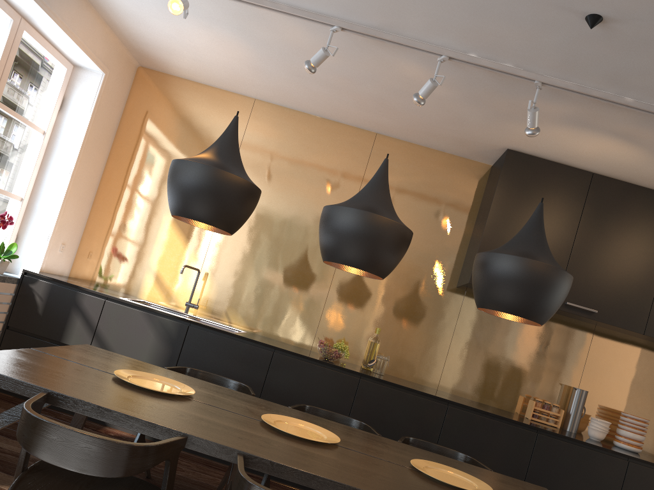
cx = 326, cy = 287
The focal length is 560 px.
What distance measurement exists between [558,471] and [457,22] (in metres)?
2.90

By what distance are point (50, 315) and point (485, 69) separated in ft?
10.8

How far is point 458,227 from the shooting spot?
183 inches

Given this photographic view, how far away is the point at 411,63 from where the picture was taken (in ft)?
11.1

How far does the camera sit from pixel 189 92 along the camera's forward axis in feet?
15.8

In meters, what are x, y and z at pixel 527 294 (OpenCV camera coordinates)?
(0.80, 0.03, 2.25)

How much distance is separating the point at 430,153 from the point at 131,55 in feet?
8.53

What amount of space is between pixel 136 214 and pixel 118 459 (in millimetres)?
3489

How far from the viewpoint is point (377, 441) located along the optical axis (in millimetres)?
2754

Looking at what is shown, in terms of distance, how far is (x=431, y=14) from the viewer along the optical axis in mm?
2831

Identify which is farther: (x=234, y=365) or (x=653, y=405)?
(x=653, y=405)

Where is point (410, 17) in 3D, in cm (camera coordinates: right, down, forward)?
(43, -139, 291)

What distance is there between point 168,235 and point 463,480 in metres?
3.26

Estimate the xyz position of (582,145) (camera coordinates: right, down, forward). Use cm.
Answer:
(172, -96, 379)

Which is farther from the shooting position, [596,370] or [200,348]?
[596,370]

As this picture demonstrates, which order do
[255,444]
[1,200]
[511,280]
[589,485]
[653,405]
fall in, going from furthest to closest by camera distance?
[1,200] > [653,405] > [589,485] > [511,280] > [255,444]

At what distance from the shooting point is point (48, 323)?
4.02m

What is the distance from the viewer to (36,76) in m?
45.5

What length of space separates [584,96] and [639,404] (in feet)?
8.72

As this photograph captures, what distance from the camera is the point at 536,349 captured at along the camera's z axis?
180 inches

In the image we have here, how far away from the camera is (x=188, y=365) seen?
3.96 metres

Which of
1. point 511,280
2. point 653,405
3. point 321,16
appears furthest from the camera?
point 653,405

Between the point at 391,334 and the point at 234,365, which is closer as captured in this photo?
the point at 234,365
